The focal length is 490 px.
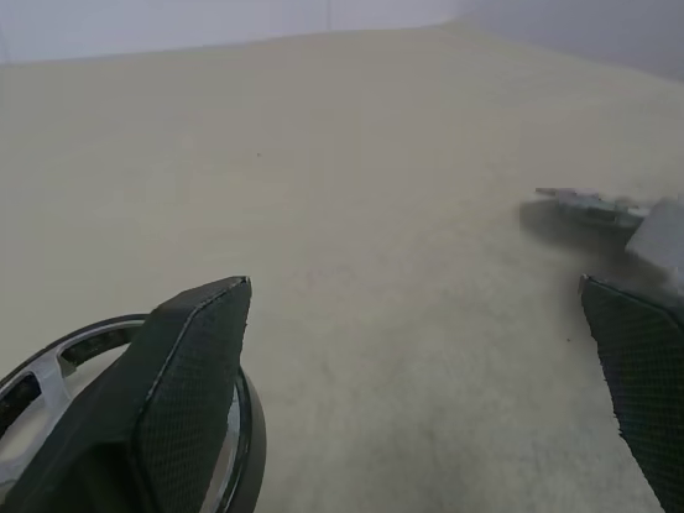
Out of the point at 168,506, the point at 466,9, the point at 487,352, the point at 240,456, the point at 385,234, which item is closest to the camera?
the point at 168,506

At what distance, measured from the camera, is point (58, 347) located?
0.466 feet

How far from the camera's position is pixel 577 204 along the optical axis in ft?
0.796

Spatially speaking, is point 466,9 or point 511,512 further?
point 466,9

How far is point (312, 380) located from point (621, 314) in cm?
11.5

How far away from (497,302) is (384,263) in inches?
2.17

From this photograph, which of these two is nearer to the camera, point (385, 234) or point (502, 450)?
point (502, 450)

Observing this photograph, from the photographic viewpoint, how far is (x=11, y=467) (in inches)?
5.21

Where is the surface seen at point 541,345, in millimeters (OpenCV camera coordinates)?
(79, 35, 189)

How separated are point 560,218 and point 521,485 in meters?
0.165

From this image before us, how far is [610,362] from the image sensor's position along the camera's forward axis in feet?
0.290

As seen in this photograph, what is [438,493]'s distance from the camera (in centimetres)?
14.3

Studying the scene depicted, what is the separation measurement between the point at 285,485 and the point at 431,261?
12.5 cm

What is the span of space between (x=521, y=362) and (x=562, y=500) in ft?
0.173

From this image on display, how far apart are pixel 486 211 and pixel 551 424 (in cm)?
13.8

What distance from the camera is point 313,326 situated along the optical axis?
0.197m

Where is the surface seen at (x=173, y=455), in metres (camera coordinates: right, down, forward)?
(-0.022, 0.027, 0.065)

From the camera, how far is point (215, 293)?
0.085 m

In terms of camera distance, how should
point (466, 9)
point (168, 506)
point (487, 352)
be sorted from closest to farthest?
point (168, 506) → point (487, 352) → point (466, 9)

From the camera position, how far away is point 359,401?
0.169m

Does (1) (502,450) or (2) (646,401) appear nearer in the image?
(2) (646,401)

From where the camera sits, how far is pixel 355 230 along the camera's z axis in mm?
254

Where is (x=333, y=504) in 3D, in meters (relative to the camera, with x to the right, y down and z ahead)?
(-0.002, 0.072, 0.140)
